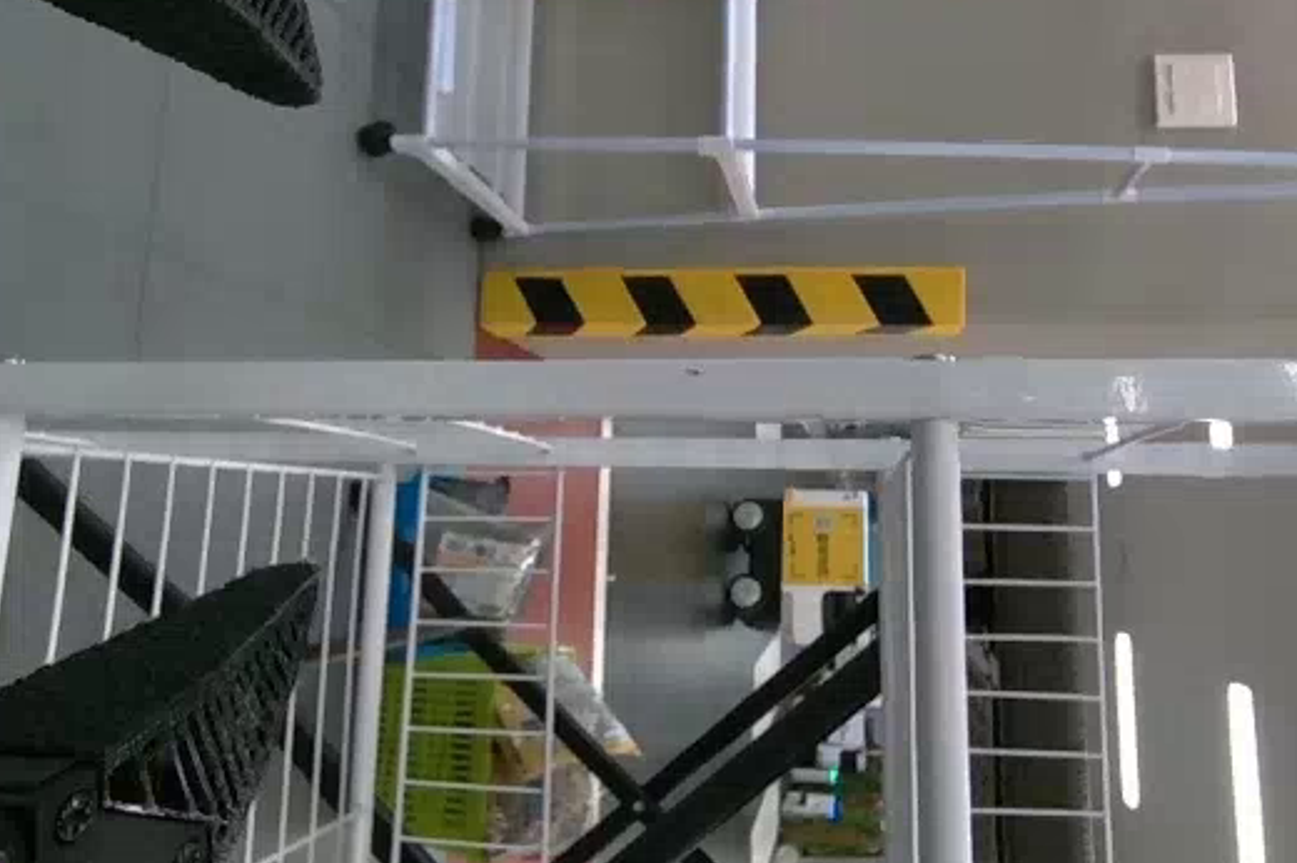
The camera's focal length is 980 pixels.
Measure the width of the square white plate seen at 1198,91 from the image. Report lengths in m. 0.130
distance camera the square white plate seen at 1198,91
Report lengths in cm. 151.7
